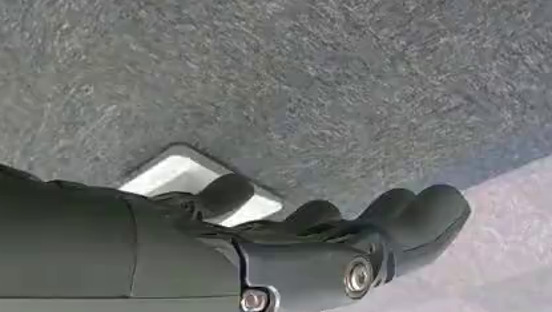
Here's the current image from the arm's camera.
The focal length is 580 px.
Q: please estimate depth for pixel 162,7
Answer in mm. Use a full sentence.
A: The camera sees pixel 162,7 at a depth of 930 millimetres.
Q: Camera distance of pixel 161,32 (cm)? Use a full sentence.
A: Pixel 161,32 appears at a camera distance of 97.7 centimetres.
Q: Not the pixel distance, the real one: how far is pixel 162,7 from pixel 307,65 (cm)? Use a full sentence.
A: The 3D distance between pixel 162,7 and pixel 307,65 comes to 26.6 centimetres.
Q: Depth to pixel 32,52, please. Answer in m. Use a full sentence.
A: The estimated depth of pixel 32,52 from the camera is 1.039 metres.
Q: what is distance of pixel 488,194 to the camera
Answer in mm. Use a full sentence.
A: The distance between the lens and pixel 488,194 is 1290 millimetres.
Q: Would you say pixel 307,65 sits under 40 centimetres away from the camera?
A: no
